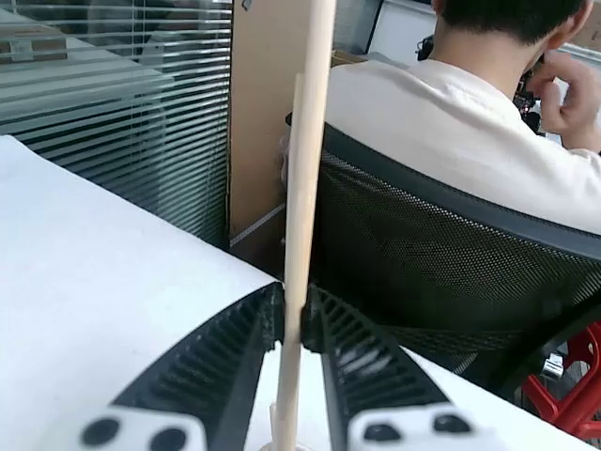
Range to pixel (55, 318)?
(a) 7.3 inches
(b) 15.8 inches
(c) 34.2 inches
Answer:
(b)
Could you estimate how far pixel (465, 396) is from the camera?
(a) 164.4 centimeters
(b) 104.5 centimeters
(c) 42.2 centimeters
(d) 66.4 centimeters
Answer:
(c)
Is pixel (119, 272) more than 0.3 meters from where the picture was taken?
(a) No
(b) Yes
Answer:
(b)
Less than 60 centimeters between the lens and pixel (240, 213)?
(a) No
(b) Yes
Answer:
(a)
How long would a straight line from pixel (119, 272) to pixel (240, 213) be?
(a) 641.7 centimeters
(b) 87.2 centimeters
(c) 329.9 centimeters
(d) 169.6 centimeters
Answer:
(b)
